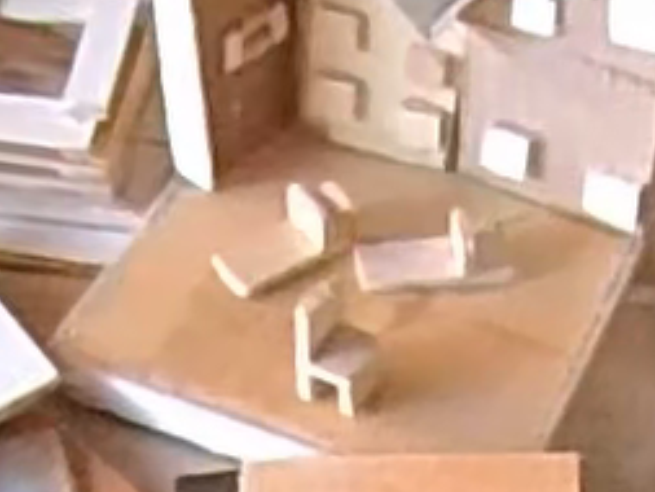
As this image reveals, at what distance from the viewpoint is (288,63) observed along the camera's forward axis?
67.1 cm

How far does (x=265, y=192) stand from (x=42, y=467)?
136 mm

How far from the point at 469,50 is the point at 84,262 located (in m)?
0.175

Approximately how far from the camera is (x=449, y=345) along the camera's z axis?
606 millimetres

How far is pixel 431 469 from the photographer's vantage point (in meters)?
0.566

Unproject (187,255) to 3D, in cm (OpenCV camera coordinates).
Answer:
(-5.1, 0.3, 63.4)

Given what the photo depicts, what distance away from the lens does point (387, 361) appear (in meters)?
0.603

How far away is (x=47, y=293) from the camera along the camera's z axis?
2.117ft

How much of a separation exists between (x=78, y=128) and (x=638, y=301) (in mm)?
222

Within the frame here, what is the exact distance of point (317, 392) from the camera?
0.586 m

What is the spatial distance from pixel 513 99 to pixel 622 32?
0.065 m

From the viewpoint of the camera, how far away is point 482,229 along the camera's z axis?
25.64 inches

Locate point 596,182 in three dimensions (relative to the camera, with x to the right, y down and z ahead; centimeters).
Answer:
(9.9, -2.3, 62.6)

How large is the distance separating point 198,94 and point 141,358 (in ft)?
0.330

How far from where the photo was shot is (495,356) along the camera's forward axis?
0.603 meters

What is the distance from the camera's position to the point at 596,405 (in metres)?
0.618

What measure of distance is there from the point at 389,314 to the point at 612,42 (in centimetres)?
12.6

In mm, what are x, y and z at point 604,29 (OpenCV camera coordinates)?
(94, -73, 579)
